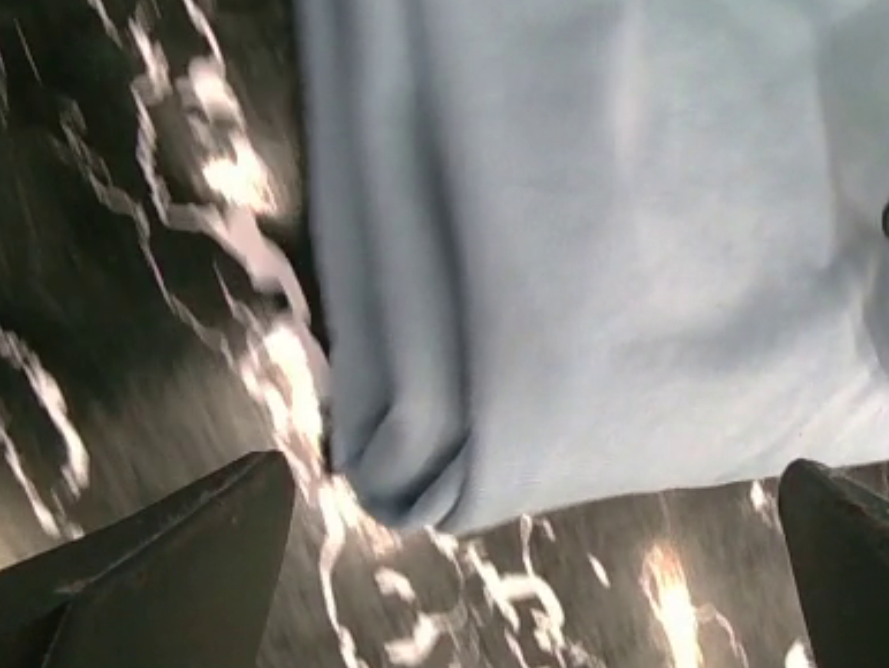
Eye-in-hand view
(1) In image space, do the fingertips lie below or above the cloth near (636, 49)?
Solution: Below.
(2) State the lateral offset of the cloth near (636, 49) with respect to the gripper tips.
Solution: Right by 23 millimetres.
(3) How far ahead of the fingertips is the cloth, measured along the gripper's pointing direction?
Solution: 109 millimetres.
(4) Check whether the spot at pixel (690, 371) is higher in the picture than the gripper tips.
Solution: Yes.
